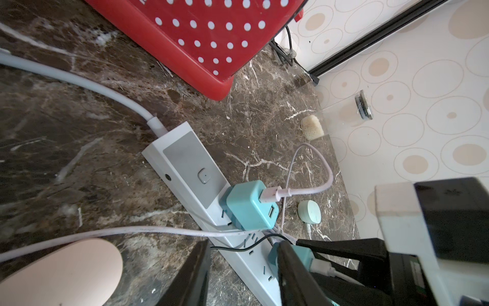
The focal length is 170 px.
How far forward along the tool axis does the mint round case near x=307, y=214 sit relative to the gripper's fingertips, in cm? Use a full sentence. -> The mint round case near x=307, y=214 lies ahead of the gripper tips, along the gripper axis, by 18.0 centimetres.
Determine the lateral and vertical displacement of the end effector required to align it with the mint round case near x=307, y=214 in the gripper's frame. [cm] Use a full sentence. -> It's 12.5 centimetres to the right and 15.9 centimetres down in the gripper's frame.
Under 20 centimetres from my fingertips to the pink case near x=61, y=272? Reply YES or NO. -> YES
